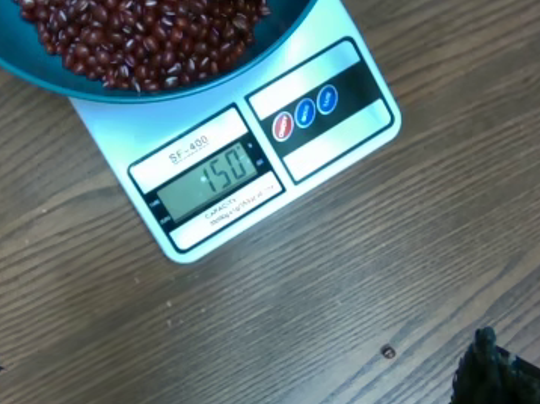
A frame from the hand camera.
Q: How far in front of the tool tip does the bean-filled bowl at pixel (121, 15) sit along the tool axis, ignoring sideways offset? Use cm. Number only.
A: 15.9
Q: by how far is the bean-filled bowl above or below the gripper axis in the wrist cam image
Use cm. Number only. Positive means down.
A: -4.7
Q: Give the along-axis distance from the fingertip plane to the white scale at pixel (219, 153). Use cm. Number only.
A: 17.5
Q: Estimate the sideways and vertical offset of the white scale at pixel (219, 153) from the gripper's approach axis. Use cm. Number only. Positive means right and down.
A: (-0.7, 2.5)
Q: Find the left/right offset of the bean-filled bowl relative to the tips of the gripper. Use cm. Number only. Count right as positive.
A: -4.9
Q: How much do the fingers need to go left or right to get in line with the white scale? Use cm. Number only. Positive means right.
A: -0.7
